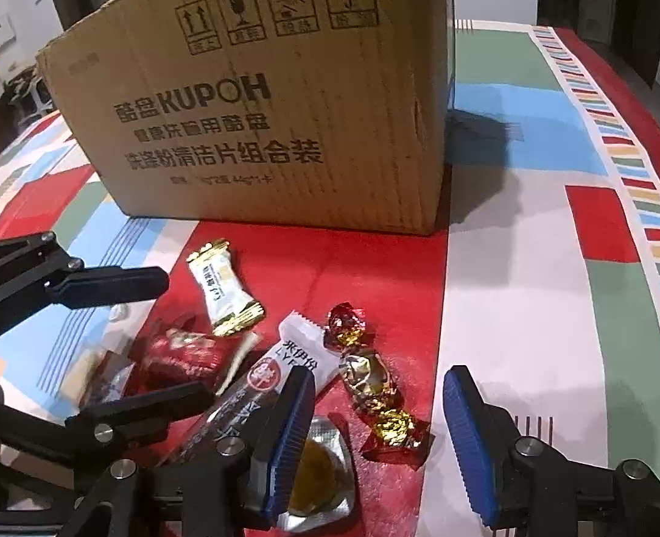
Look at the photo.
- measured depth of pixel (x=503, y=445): 7.5 centimeters
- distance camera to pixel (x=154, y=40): 13.0 centimeters
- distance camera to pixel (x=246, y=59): 13.0 centimeters
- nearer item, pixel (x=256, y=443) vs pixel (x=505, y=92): pixel (x=256, y=443)
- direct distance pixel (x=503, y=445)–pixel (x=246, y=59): 15.5 centimeters
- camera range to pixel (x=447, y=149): 23.3 centimeters
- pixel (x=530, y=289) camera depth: 15.3 centimeters
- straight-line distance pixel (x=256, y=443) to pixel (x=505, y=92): 32.1 centimeters
